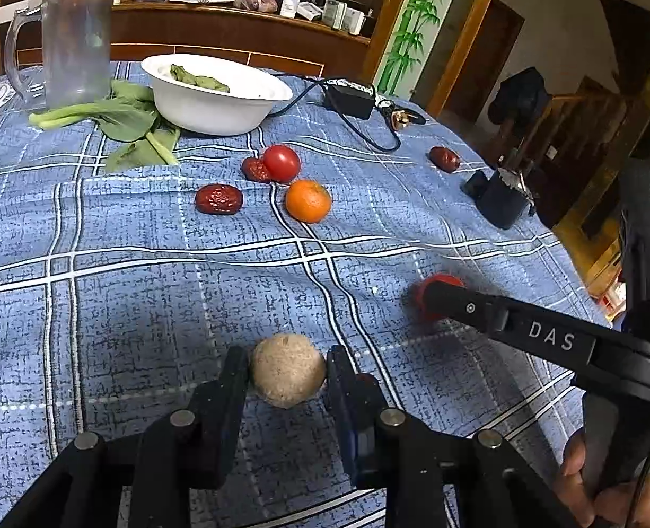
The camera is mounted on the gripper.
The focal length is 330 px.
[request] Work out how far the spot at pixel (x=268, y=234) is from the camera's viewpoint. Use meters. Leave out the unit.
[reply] 0.211
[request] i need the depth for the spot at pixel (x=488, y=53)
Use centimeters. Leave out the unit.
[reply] 339.9
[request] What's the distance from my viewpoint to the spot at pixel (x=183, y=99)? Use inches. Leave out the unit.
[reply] 9.0
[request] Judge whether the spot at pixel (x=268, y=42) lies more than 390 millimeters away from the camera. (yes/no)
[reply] Yes
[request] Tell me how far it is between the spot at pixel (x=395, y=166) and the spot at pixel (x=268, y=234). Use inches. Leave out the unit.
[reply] 8.3
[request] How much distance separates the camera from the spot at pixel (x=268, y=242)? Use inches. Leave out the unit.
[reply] 8.1
